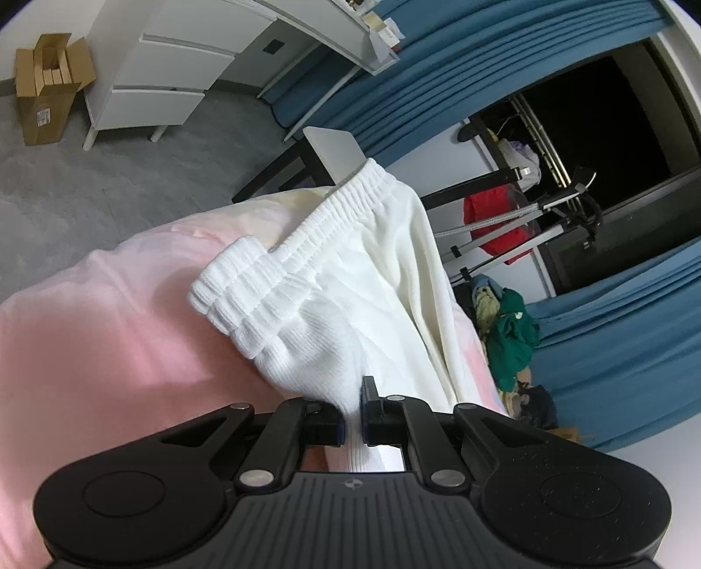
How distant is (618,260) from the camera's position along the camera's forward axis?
1.514m

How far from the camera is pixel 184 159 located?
107.8cm

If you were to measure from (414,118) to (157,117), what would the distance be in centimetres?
125.4

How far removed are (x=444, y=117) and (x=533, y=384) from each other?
171.1 cm

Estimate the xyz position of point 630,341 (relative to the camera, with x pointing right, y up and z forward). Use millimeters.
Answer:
(1717, -237, 1477)

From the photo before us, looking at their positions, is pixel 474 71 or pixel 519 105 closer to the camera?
pixel 474 71

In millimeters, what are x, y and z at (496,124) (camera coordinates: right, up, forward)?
(1060, 1333, 2008)

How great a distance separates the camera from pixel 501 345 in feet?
4.455

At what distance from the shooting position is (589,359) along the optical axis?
1.649m

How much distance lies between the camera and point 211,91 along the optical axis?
4.412ft

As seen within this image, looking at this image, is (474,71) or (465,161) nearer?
(474,71)

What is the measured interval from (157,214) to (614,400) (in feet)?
8.962

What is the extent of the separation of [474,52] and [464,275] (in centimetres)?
122.6

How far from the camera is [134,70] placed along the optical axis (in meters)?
0.545

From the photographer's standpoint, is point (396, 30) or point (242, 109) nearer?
point (396, 30)

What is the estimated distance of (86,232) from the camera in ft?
2.241

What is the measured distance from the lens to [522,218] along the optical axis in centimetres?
117.1

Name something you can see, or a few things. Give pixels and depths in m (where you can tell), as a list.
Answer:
- elastic waistband [345, 205]
- chair [324, 153]: 1.036 m
- cardboard box [48, 87]
